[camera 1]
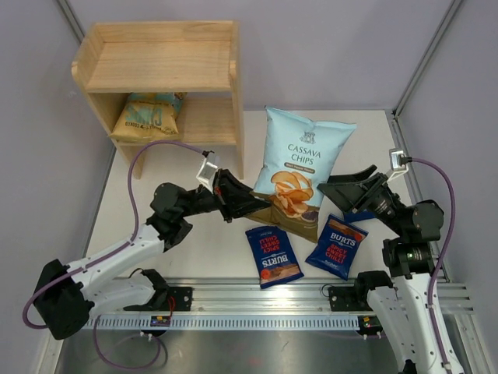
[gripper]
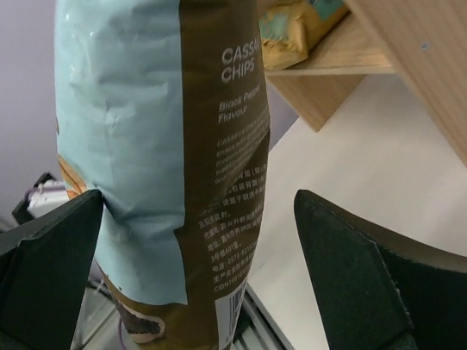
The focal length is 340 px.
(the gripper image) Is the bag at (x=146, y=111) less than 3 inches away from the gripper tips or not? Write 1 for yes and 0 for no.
1
